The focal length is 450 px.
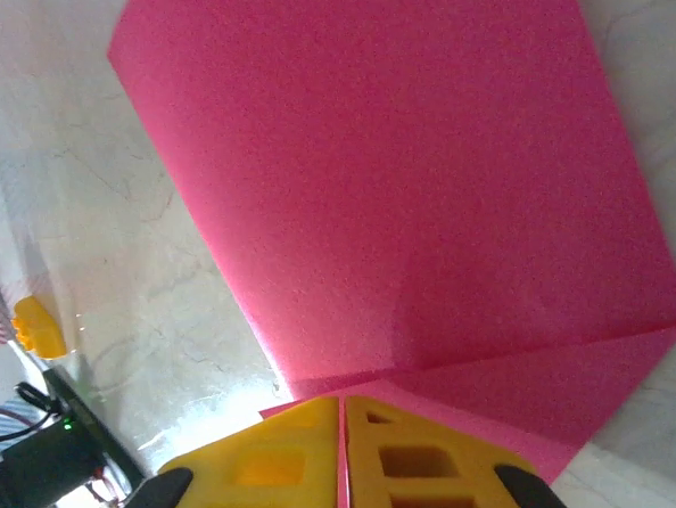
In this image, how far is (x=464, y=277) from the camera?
88 millimetres

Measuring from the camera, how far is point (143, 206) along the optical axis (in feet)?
0.605

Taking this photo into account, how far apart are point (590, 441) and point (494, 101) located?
6.6 cm

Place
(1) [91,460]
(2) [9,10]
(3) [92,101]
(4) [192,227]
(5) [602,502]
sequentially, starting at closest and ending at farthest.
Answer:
(5) [602,502], (4) [192,227], (3) [92,101], (2) [9,10], (1) [91,460]

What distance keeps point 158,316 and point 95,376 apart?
0.583 feet

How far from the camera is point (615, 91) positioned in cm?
6.5

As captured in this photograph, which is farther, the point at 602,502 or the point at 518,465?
the point at 602,502

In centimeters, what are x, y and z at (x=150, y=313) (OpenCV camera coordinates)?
(-9.3, 2.9, 21.9)

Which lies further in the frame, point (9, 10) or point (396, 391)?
point (9, 10)

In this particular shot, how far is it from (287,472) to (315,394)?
5.0cm

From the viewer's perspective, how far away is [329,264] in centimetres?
10.6

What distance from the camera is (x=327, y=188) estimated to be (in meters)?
0.100

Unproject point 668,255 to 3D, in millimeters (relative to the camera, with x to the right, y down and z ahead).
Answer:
(50, 0, 67)

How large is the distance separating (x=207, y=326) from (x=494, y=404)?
122 mm

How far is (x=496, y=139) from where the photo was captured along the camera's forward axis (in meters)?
0.076

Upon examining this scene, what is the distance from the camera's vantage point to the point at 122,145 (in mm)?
180

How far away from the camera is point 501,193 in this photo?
7.9cm

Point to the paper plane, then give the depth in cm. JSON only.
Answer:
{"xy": [396, 182], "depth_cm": 9.0}
